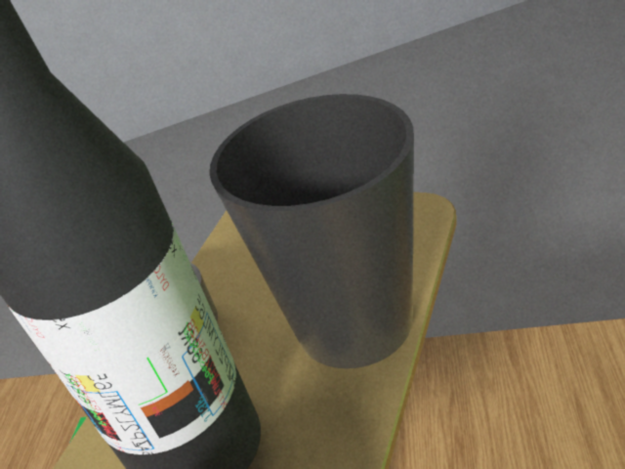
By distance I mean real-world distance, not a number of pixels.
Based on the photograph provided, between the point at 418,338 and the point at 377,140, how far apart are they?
9.7 cm

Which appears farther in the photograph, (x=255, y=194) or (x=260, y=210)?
(x=255, y=194)

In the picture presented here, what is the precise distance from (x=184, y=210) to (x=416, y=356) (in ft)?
6.587

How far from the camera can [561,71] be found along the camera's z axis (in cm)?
242.2

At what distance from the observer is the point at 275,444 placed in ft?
0.938

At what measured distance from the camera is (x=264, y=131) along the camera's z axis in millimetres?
297

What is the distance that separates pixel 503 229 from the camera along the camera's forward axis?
1832 millimetres

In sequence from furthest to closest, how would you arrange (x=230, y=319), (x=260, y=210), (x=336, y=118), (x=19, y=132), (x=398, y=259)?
(x=230, y=319)
(x=336, y=118)
(x=398, y=259)
(x=260, y=210)
(x=19, y=132)

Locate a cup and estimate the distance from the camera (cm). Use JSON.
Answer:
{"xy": [335, 241], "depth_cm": 24.7}

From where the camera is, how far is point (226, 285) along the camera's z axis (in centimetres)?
37.4

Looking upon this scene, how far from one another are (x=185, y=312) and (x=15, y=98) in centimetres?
8.9

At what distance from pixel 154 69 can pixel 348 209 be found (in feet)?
8.379

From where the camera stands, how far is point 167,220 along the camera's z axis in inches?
8.68

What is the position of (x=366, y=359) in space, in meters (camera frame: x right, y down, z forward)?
(0.025, 0.058, 0.304)

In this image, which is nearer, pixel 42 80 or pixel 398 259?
pixel 42 80

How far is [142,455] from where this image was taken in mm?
249

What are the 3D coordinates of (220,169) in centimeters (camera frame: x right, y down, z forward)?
(-3.9, -2.7, 27.3)

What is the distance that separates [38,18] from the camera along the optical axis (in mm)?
2384
